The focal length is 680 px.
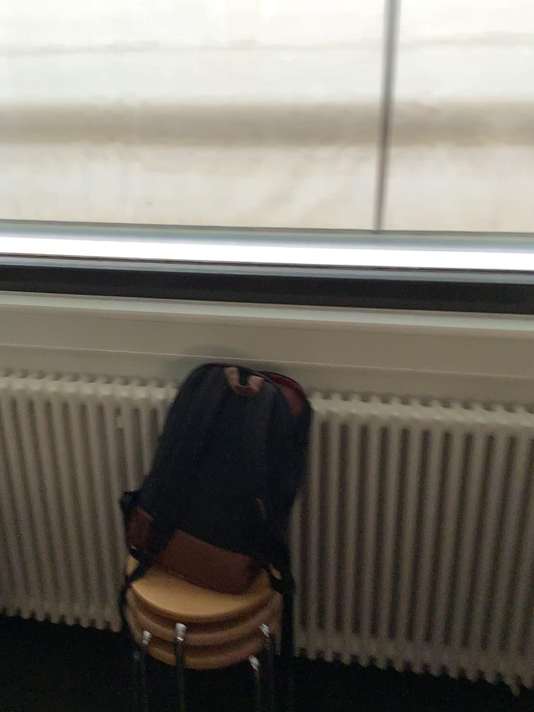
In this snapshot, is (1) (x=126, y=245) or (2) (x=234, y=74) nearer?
(2) (x=234, y=74)

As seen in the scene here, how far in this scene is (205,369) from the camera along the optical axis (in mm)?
1459

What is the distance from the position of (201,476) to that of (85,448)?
45 cm

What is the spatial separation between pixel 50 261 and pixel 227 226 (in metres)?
0.47

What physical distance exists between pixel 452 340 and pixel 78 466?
977mm

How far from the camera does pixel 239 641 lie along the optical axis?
1.46 m

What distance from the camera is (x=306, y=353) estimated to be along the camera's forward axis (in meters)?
1.57

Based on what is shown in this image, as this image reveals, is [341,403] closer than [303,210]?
Yes

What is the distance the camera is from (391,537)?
1.72 metres

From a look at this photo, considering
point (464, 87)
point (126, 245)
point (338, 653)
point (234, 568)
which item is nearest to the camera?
point (234, 568)

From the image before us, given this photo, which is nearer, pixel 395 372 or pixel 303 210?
pixel 395 372

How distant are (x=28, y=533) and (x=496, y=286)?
4.54 feet

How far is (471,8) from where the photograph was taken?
4.87 ft

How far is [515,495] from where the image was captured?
1.61 metres

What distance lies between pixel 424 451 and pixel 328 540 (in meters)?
0.37

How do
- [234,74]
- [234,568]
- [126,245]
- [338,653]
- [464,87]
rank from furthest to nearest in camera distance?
[338,653], [126,245], [234,74], [464,87], [234,568]

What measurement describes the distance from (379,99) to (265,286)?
0.51 meters

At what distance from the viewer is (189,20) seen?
1611 millimetres

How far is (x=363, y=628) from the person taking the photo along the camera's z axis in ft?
5.95

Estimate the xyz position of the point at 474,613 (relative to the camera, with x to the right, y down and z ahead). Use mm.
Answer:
(528, 653, 1754)

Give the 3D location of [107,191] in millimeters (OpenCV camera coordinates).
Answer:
(-432, -444, 1808)

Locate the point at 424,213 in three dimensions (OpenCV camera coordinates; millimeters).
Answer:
(394, -357, 1698)

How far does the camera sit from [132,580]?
147cm
